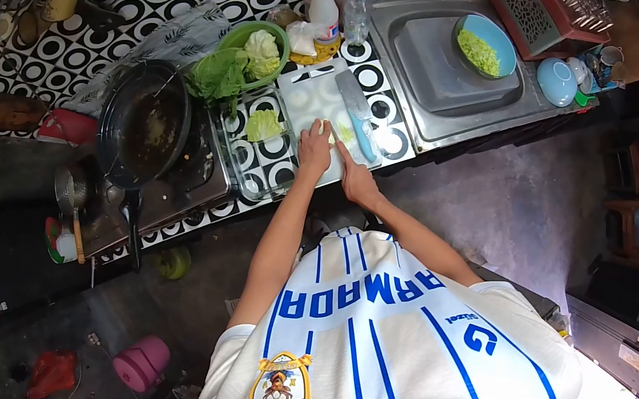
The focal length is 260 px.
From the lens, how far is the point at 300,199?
51.0 centimetres

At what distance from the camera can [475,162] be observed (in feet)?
4.876

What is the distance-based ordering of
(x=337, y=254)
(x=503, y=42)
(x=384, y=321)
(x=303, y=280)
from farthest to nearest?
(x=503, y=42) → (x=337, y=254) → (x=303, y=280) → (x=384, y=321)

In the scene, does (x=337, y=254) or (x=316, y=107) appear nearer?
(x=337, y=254)

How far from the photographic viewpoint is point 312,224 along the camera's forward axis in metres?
1.477

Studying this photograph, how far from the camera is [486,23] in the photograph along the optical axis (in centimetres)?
50.9

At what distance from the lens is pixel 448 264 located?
16.38 inches

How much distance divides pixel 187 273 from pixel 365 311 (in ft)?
5.221

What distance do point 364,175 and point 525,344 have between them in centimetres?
48.6

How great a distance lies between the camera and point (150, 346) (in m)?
1.389

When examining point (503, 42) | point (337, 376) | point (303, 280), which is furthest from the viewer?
point (503, 42)

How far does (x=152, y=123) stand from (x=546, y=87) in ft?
4.140

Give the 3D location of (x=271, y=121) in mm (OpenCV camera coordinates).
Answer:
(-130, -212, 677)

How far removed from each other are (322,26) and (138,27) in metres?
0.478

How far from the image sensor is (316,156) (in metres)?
0.579

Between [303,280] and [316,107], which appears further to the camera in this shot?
[316,107]

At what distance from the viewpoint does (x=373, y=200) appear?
1.804 ft

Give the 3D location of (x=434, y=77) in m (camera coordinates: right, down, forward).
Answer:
(0.311, -0.340, 0.612)

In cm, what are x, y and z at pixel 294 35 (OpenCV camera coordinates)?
(-7.1, -43.0, 58.4)

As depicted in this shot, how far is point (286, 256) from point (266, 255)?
1.55 inches

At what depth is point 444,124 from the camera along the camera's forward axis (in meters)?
0.670

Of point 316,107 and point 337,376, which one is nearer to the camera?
point 337,376

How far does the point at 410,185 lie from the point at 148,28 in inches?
58.40
